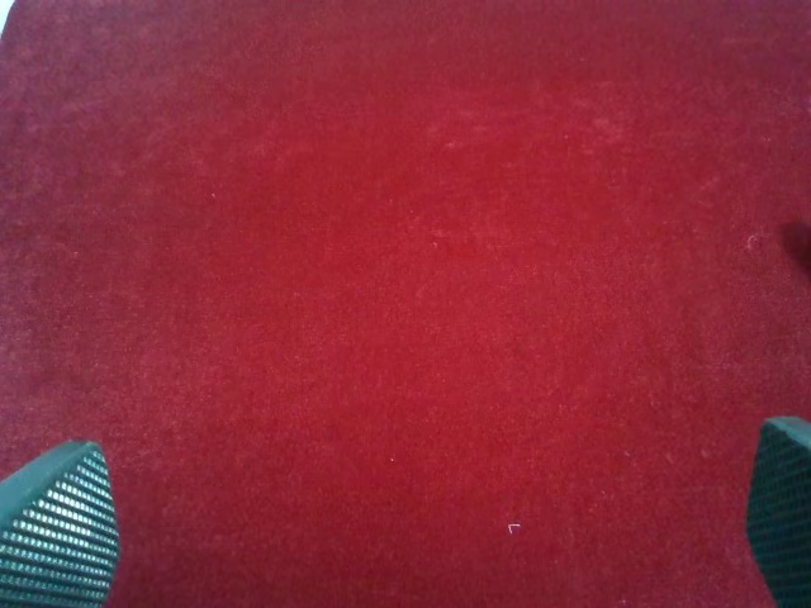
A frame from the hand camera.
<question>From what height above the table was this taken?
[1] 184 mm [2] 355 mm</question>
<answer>[2]</answer>
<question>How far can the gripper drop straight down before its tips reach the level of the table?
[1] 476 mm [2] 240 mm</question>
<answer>[2]</answer>
